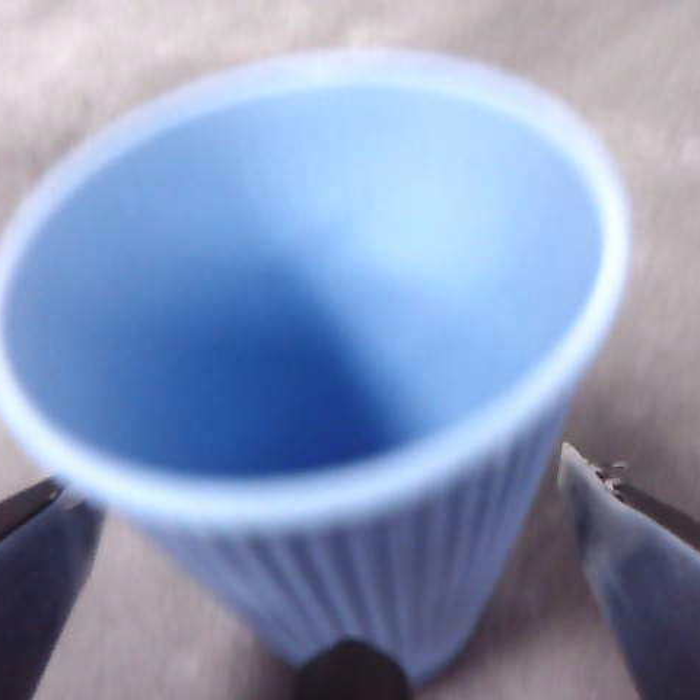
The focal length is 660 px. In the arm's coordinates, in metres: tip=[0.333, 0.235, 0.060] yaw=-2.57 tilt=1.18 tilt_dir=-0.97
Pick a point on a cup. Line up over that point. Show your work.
Cup: at (315, 394)
Spot straight below the gripper: (352, 579)
Gap right in the picture ≈ -0.006 m
Gap up in the picture ≈ 0.025 m
Picture right, in the arm's axes = (cos(yaw), sin(yaw)) = (cos(-2.57), sin(-2.57)) = (-0.841, -0.541)
Picture up, in the arm's axes = (-sin(yaw), cos(yaw)) = (0.541, -0.841)
Move = gap right * picture right + gap up * picture up = -0.006 * (-0.841, -0.541) + 0.025 * (0.541, -0.841) = (0.019, -0.018) m
New position = tip + move = (0.333, 0.235) + (0.019, -0.018) = (0.352, 0.217) m
Length of the move = sqrt(0.019^2 + (-0.018)^2) = 0.026 m
Lined up to begin with (within 0.02 m)? 0.026 >= 0.02, so no
